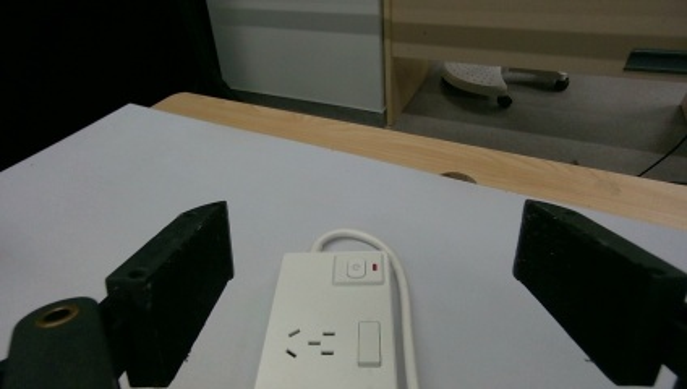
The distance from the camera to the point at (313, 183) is 39.2 cm.
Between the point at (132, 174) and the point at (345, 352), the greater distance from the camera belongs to the point at (132, 174).
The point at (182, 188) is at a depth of 40.8 cm.
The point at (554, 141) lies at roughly 145.7 cm from the camera.
